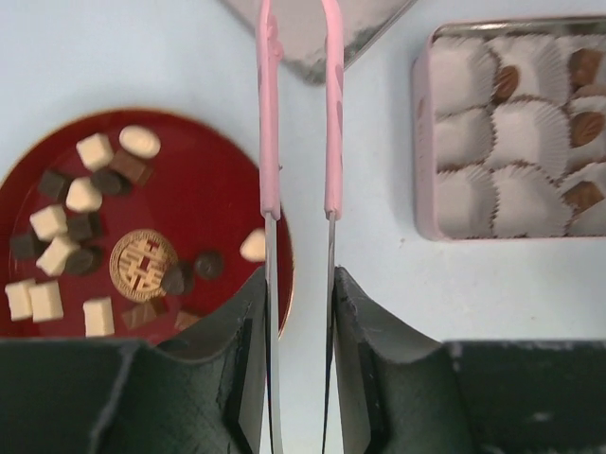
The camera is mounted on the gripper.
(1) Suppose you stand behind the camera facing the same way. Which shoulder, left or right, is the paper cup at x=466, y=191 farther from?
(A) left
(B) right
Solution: A
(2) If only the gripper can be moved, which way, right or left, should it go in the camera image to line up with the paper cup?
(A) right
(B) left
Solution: A
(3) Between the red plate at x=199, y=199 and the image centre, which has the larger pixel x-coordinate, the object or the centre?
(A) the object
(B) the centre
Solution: B
